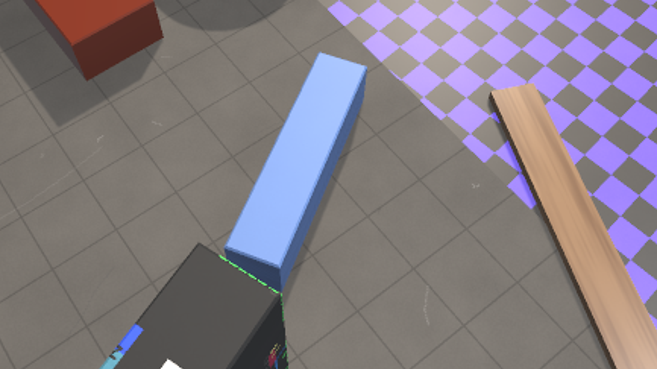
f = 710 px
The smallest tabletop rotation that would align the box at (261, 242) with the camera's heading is 18 degrees.
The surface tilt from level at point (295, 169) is 0 degrees.
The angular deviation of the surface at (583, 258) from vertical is 90 degrees.
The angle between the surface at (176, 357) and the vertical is 90 degrees.
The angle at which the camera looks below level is 62 degrees.
